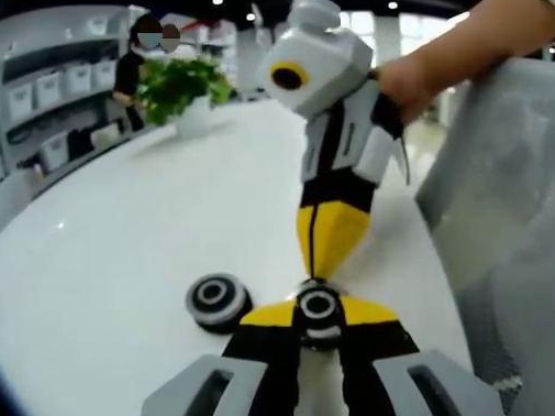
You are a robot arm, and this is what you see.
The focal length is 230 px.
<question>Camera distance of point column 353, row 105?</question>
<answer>142 millimeters</answer>
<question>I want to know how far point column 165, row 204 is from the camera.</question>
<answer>315 millimeters</answer>
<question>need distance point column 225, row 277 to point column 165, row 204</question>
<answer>211 millimeters</answer>
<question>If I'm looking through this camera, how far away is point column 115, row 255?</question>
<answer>219 millimeters</answer>
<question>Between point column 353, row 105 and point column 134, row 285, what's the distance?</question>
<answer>235 millimeters</answer>
